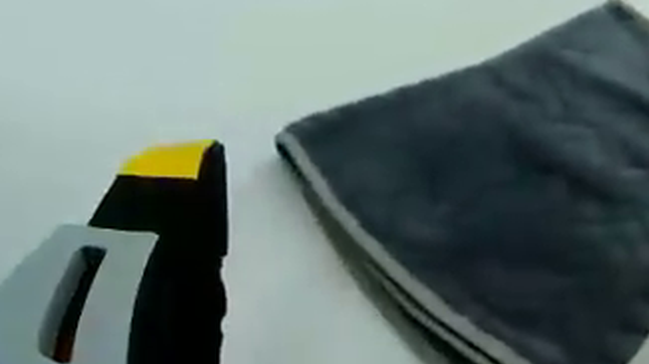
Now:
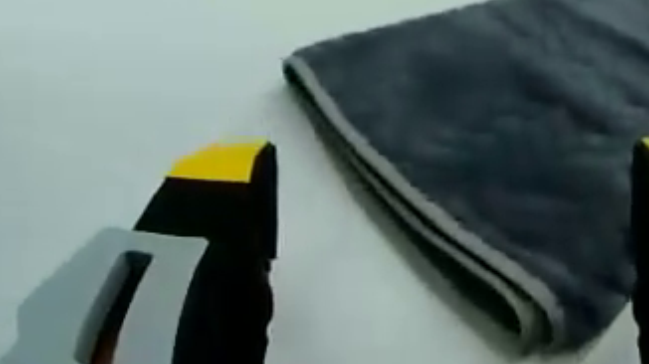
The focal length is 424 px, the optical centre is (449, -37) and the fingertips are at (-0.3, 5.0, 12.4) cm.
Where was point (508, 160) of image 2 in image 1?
[501, 236]
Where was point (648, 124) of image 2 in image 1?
out of view
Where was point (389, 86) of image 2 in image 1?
[381, 162]
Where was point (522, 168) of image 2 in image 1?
[516, 244]
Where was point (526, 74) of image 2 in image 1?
[522, 142]
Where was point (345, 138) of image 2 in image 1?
[336, 219]
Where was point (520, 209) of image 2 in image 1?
[512, 289]
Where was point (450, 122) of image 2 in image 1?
[443, 199]
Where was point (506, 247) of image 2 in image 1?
[495, 329]
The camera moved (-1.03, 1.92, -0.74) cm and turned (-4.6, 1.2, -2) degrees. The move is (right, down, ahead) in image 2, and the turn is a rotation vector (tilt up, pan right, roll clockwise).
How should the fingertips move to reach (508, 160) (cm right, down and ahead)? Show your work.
In image 1: (501, 236)
Lens distortion: too large to triangulate
Estimated depth: about 16.8 cm
Right of the camera: about 2.5 cm
Down from the camera: about 8.5 cm
Offset = (right, down, depth) - fingertips = (2.5, 8.5, 16.8) - (-0.3, 5.0, 12.4) = (2.8, 3.5, 4.4) cm
If I closed now, would that point be between the fingertips? no
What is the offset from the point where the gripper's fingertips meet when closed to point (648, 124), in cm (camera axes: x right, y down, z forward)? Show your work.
In image 1: out of view, so can't triangulate
Estimated depth: about 20.5 cm
Right of the camera: about 11.0 cm
Down from the camera: about 9.0 cm
Offset = (right, down, depth) - fingertips = (11.0, 9.0, 20.5) - (-0.3, 5.0, 12.4) = (11.3, 4.0, 8.1) cm
If I closed now, would that point be between the fingertips? no
